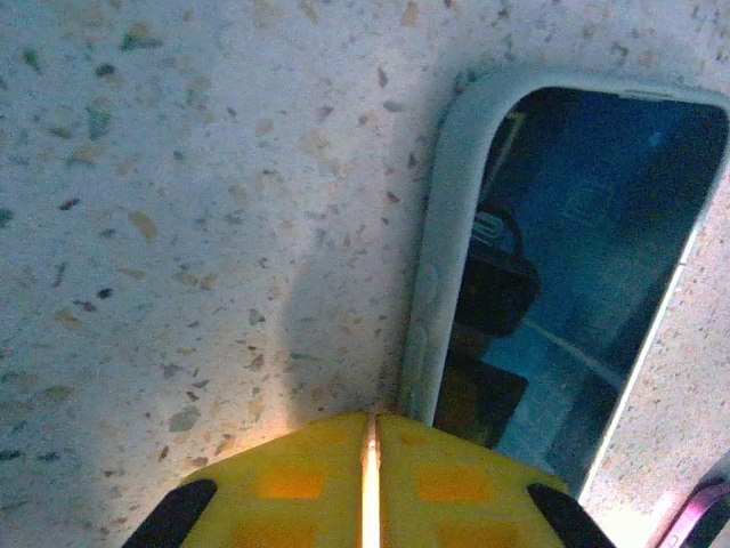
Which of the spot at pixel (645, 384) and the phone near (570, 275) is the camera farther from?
the spot at pixel (645, 384)

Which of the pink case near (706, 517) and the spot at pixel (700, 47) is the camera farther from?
the pink case near (706, 517)

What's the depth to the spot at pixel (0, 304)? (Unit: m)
0.052 m

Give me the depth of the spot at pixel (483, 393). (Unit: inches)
4.0 in

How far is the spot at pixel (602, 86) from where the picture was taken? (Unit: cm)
7.2 cm

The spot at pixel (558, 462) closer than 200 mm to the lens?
yes

